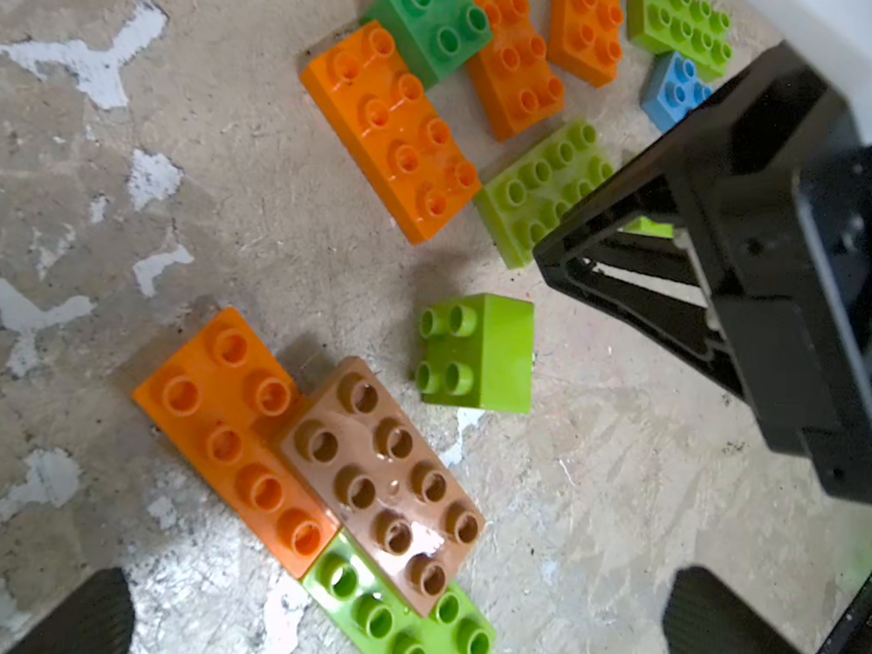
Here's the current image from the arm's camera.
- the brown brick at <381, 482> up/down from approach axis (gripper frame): Down: 1.3 in
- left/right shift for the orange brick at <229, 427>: Left: 1.8 in
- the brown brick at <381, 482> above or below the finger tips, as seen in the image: Above
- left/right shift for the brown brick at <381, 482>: Left: 0.3 in
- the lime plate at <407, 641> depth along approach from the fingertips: 1.7 in
